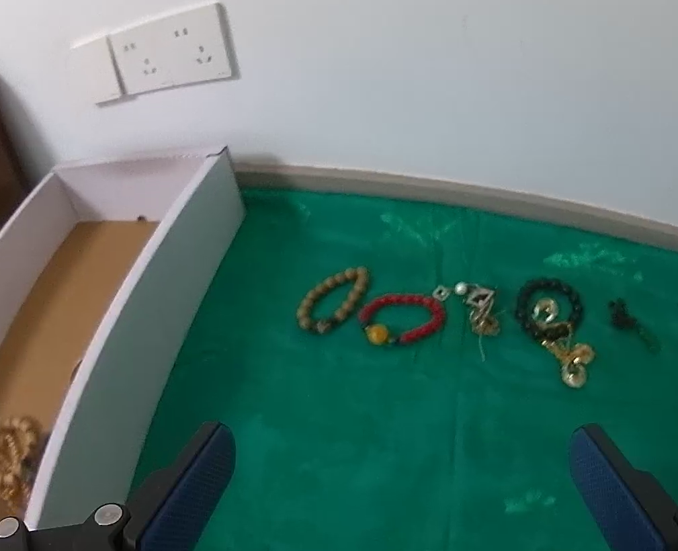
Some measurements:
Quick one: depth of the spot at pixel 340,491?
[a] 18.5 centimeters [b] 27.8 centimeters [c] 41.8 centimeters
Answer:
b
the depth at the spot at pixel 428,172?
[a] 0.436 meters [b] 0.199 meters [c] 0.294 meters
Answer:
a
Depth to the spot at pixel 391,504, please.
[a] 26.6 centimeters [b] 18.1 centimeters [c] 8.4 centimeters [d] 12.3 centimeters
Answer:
a
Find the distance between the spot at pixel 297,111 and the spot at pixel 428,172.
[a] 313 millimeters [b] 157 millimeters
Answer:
b
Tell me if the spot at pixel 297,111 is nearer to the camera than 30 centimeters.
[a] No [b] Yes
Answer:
a
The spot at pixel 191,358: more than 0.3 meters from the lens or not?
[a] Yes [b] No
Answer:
a
